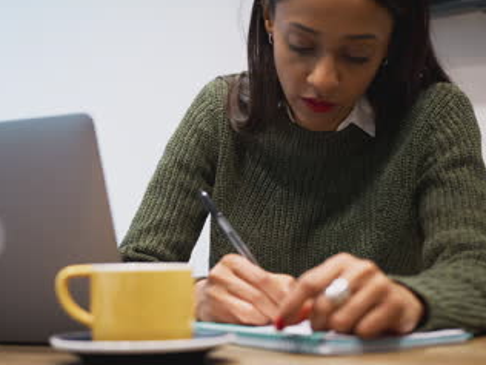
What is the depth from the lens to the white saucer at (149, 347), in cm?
60.4
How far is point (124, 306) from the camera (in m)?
0.638
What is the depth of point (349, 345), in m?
0.737
